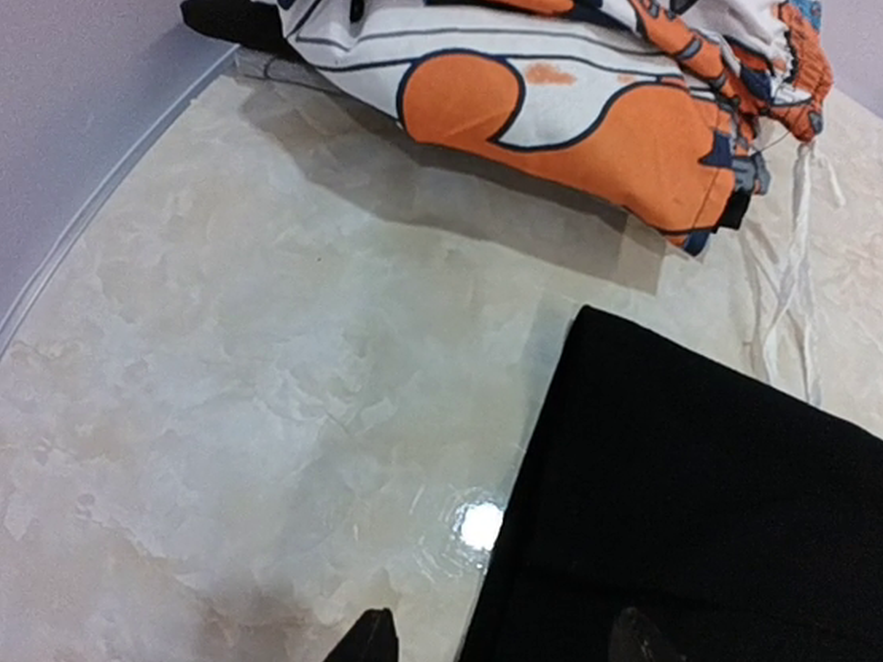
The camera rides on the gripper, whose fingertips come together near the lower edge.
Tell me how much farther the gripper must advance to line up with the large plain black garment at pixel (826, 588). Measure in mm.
65 mm
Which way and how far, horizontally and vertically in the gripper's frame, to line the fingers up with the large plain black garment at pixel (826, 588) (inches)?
Right: 5.3 in and down: 3.0 in
